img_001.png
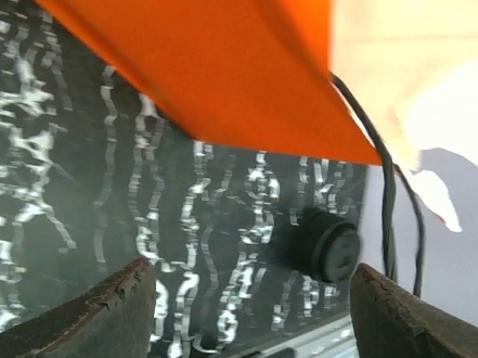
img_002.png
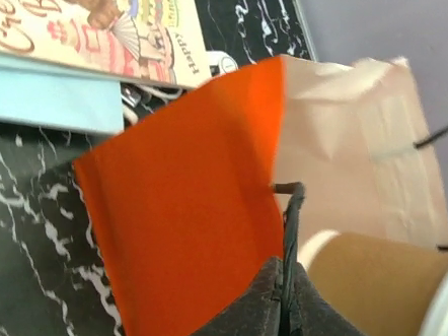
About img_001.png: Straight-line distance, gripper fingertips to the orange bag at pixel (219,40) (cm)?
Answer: 15.2 centimetres.
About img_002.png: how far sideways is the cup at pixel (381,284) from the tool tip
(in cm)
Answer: 4.6 centimetres right.
